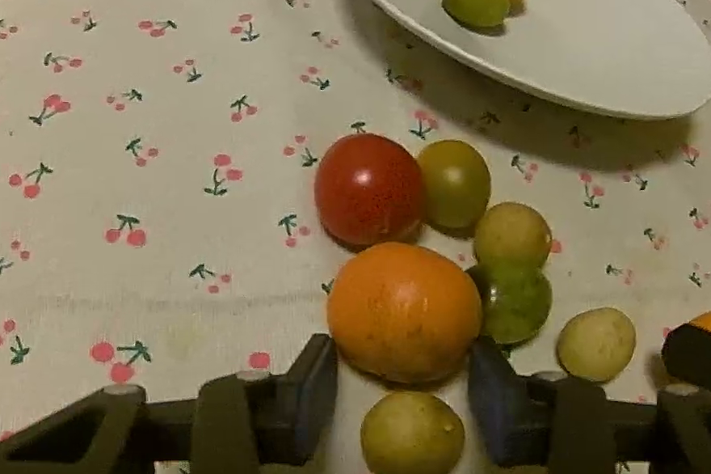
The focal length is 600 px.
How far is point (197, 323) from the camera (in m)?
0.168
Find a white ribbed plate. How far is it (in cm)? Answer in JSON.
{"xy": [614, 52], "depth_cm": 31.5}
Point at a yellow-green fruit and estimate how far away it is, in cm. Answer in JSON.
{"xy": [411, 438], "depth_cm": 14.2}
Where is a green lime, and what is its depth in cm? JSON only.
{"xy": [474, 2], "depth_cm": 28.5}
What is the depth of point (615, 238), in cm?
23.7
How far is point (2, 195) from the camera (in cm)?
17.2
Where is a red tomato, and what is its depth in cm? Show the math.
Position in the image: (367, 190)
Opposite edges: (314, 199), (423, 180)
Span in pixels = sqrt((423 - 314)^2 + (199 - 180)^2) = 111 px
Actual span ≈ 3.5 cm
Distance from the camera = focal length * actual span / span in pixels = 600 * 3.5 / 111 = 18.9 cm
